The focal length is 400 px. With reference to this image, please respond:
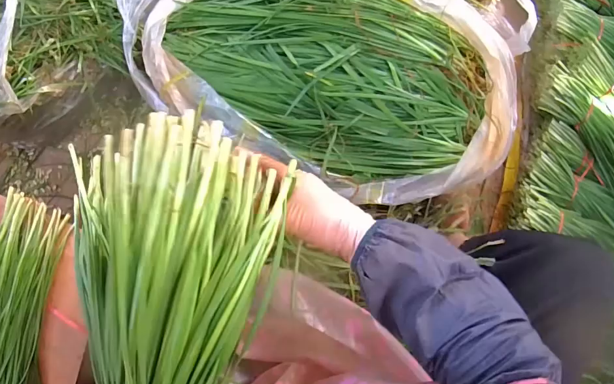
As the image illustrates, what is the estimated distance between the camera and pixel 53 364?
1.473 feet

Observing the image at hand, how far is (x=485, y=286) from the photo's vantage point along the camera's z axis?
31.2 cm

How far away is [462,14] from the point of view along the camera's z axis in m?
0.57

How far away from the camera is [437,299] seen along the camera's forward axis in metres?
0.31

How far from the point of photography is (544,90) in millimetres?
714

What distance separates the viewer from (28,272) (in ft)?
1.48

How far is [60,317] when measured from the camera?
1.520ft

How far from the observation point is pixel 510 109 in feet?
1.91
